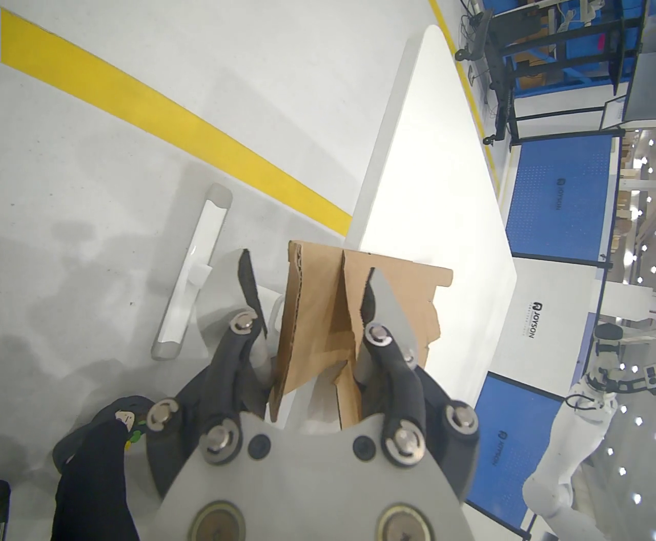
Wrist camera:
| the spot at pixel (571, 375) camera range | 2.286 m. |
| spatial distance the spot at pixel (476, 332) to the spot at pixel (189, 405) | 0.638 m. |
| distance between the spot at pixel (117, 400) and the spot at pixel (498, 296) | 1.021 m. |
| farther object (the spot at pixel (189, 405) | the spot at pixel (410, 268)) | The spot at pixel (410, 268). |
| est. distance the spot at pixel (571, 375) to the spot at pixel (219, 255) | 3.467 m. |
